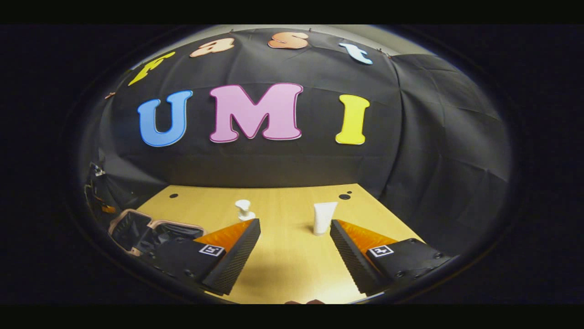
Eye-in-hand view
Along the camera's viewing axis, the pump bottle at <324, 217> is 0.355 metres out.
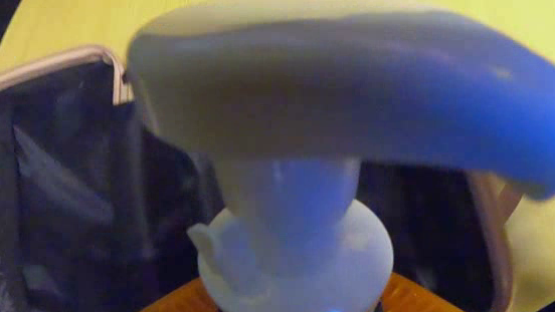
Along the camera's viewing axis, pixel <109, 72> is 0.238 metres out.
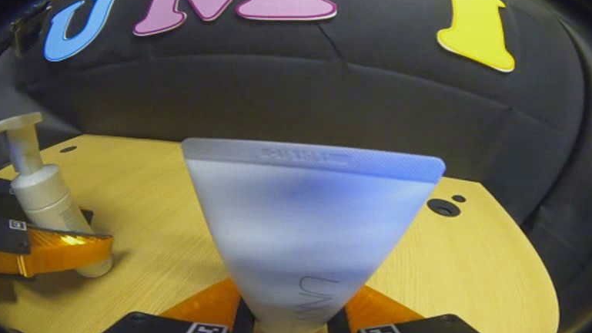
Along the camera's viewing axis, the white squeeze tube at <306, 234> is 0.059 metres out.
